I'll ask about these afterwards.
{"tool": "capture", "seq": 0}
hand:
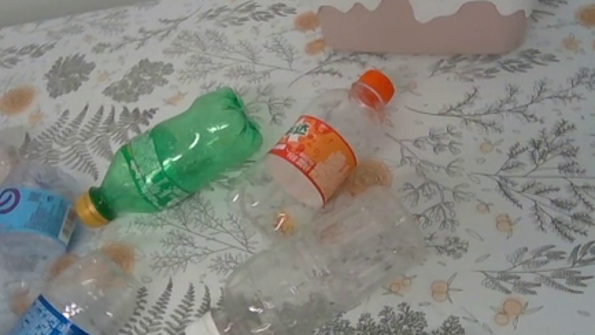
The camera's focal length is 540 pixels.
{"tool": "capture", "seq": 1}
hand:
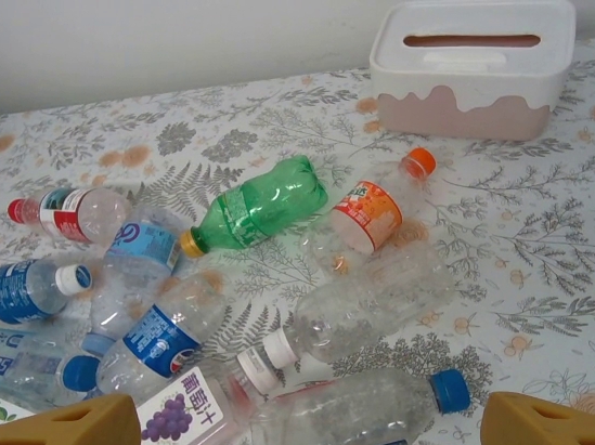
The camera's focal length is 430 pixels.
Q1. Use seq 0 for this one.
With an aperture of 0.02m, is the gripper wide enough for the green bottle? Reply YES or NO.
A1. NO

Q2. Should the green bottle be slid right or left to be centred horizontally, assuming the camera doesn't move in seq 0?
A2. right

